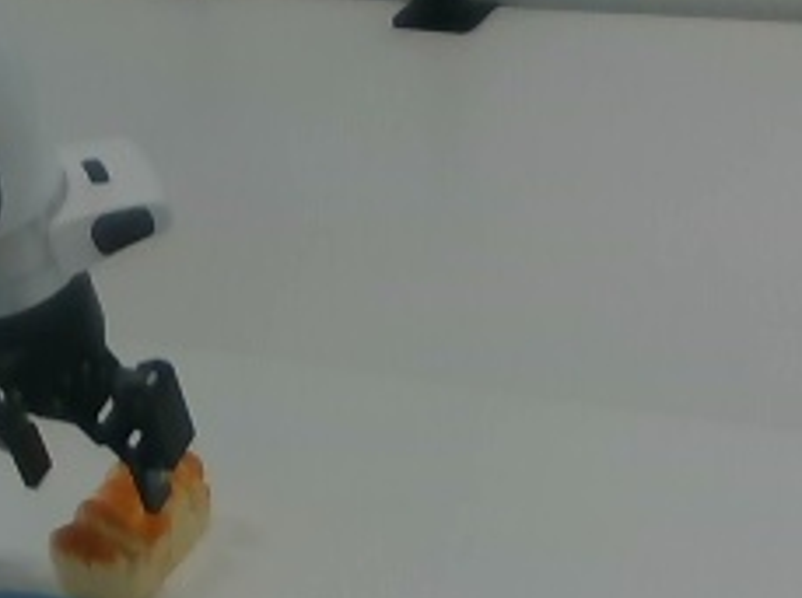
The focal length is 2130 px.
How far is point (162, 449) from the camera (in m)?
1.113
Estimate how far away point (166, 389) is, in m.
1.102
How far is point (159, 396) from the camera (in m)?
1.097
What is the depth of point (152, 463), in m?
1.137
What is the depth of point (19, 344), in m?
1.066
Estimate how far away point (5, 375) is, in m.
1.084
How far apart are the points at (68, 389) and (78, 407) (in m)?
0.011
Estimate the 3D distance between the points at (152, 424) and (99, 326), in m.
0.058
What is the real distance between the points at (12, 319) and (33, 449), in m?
0.154
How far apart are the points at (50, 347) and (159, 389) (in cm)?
6.3
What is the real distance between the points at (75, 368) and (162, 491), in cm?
9.6
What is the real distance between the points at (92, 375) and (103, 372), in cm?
1.0
